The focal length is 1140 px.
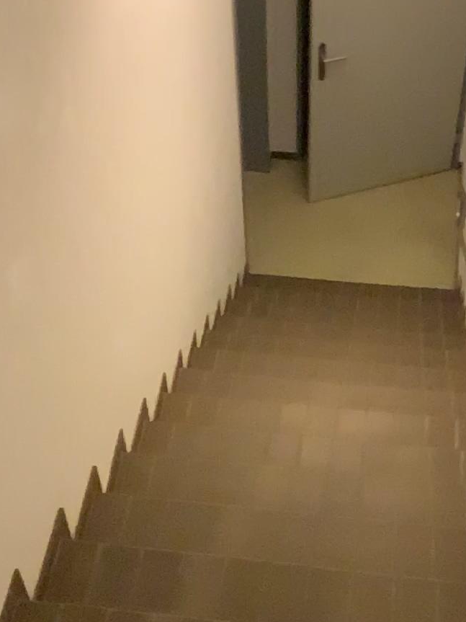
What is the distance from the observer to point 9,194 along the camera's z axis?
232 cm

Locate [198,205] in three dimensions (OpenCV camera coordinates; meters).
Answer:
(-0.14, -0.42, 4.72)

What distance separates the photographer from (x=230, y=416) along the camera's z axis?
3.91m

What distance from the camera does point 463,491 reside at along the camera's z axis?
3331 millimetres

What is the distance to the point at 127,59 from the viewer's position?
3295 millimetres

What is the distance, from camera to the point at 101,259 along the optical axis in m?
3.13

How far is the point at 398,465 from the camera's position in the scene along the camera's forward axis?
3505mm

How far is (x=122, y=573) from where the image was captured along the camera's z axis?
2.74 m

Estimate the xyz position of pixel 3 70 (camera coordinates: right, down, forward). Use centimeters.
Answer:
(-43, -45, 225)

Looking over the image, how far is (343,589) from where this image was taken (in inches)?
107

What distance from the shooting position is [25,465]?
254 cm
